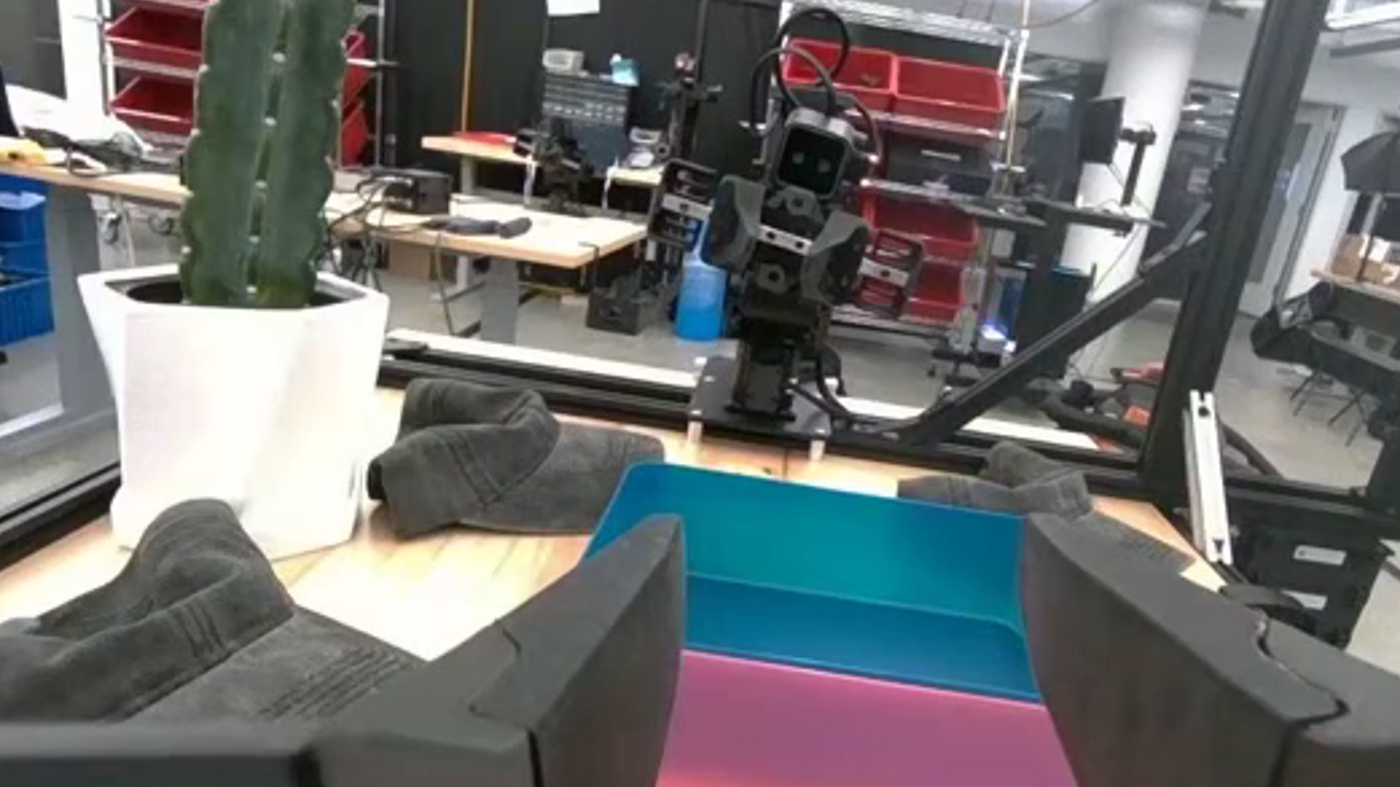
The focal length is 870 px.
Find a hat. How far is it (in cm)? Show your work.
Position in the image: (493, 468)
Edges: (377, 457), (662, 457)
Size in pixels = 662 − 377 = 285 px
Physical size ≈ 19.9 cm
Distance from the camera = focal length × physical size / size in pixels = 870 × 19.9 / 285 = 60.7 cm
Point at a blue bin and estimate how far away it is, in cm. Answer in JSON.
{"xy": [845, 584], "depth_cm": 53.8}
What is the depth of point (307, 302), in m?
0.486
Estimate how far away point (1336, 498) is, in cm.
81.9
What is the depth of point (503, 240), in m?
2.062
